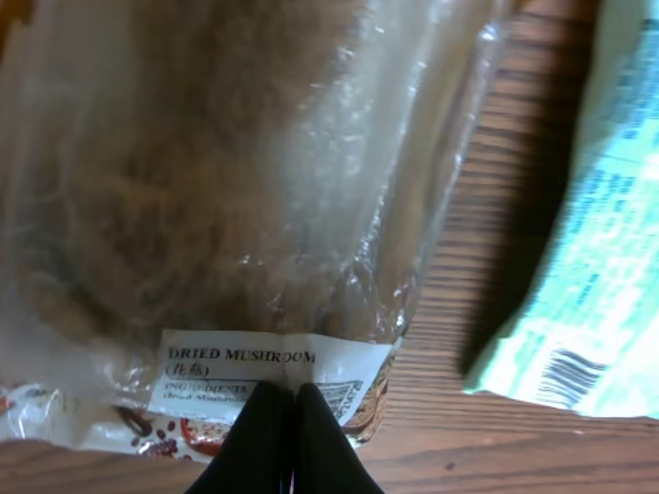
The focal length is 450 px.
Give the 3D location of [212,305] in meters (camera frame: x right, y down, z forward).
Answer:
(-0.025, 0.013, 0.094)

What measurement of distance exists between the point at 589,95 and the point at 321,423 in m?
0.081

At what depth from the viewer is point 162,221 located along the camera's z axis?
9.3 cm

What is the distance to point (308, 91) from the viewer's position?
0.092 m

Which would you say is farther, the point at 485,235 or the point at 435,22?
the point at 485,235

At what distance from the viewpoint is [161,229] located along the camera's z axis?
9.3 cm

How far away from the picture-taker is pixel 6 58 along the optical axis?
0.291 feet

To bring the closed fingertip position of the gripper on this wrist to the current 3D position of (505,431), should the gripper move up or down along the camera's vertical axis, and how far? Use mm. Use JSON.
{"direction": "down", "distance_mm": 33}

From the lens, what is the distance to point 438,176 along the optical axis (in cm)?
11.0

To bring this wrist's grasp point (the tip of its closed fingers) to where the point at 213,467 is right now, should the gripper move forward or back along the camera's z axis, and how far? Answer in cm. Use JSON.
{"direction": "back", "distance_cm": 3.5}

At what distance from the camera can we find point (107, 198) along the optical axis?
0.297 ft

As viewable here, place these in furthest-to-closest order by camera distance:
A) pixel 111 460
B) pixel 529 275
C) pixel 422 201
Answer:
pixel 111 460, pixel 529 275, pixel 422 201

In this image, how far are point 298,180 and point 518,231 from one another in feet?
0.211

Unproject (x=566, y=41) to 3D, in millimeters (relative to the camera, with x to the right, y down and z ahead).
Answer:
(51, -45, 101)

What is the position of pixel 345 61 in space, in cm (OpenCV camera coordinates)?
(0.3, -3.7, 9.0)

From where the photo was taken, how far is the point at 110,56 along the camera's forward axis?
88 millimetres

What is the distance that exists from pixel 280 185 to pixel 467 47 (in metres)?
0.049

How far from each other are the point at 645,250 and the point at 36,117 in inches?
5.11

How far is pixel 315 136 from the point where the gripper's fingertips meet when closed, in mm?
58

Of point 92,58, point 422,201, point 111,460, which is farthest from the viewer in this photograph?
point 111,460

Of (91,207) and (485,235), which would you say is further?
(485,235)

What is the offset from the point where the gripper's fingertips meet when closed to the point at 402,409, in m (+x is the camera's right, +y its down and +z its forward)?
(0.035, 0.023, 0.064)

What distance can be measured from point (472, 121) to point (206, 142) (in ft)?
0.200

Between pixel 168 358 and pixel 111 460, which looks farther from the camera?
pixel 111 460

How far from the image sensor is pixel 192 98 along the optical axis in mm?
91

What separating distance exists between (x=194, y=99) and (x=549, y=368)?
110mm

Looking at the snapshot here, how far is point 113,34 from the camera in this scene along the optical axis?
0.284 ft
